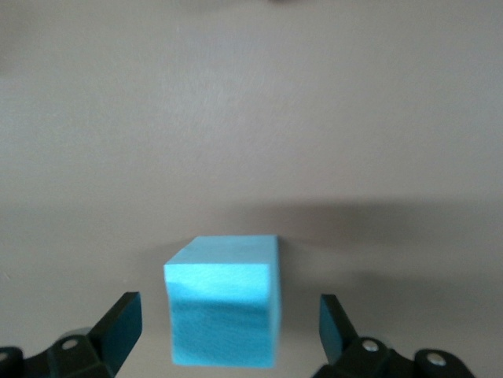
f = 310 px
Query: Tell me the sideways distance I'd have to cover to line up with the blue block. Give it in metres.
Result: 0.006 metres left.
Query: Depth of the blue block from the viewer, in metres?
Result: 0.169 metres.
